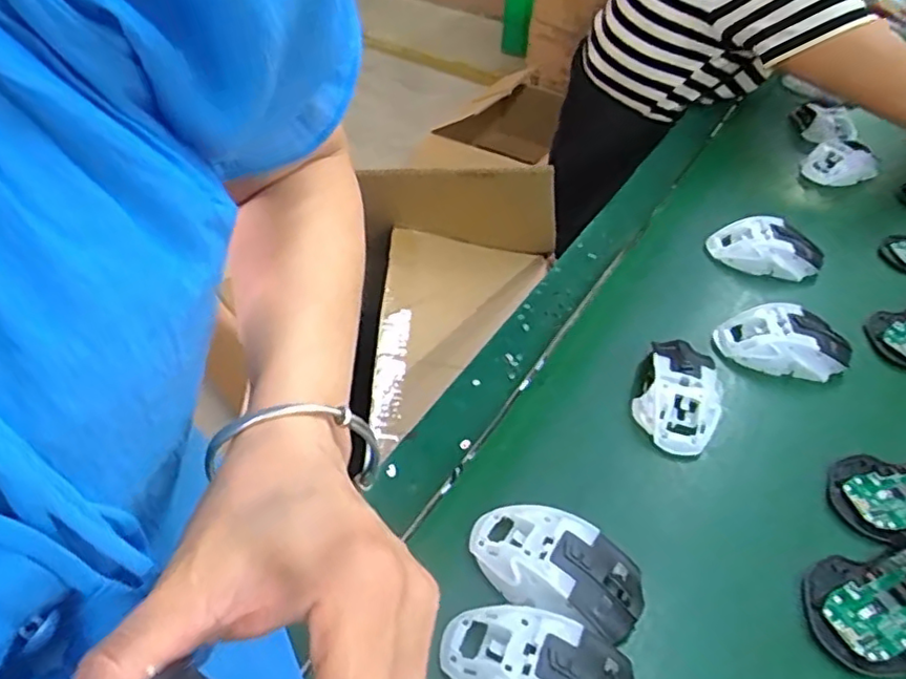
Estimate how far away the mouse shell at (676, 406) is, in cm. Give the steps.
Edge pixels: (676, 340), (676, 457)
Actual size ~ 9.9 cm
Size in the image = 457 - 340 = 117 px
Focal length ~ 660 px
Depth = focal length * actual size / size in the image = 660 * 9.9 / 117 = 55.8 cm
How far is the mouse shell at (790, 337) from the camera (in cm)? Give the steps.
Edge pixels: (713, 330), (851, 349)
Actual size ~ 12.7 cm
Size in the image = sqrt((851 - 713)**2 + (349 - 330)**2) = 139 px
Depth = focal length * actual size / size in the image = 660 * 12.7 / 139 = 60.3 cm
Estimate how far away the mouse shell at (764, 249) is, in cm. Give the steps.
Edge pixels: (704, 241), (823, 261)
Actual size ~ 12.8 cm
Size in the image = sqrt((823 - 704)**2 + (261 - 241)**2) = 121 px
Depth = focal length * actual size / size in the image = 660 * 12.8 / 121 = 69.8 cm
